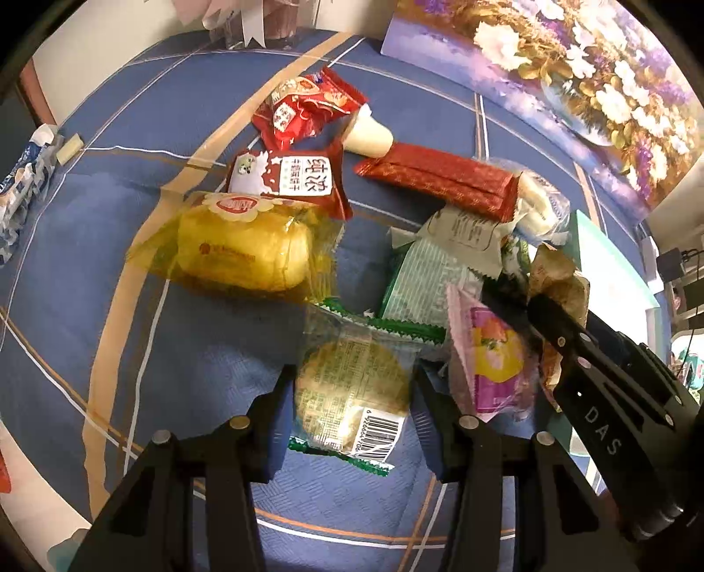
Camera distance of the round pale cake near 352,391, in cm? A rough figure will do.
10
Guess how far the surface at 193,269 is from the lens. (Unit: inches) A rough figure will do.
5
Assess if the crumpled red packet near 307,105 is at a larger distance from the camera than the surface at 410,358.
Yep.
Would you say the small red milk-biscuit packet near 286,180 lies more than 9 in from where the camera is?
Nope.
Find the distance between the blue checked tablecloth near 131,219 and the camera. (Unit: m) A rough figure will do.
0.15
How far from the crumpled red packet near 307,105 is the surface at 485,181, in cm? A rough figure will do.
13
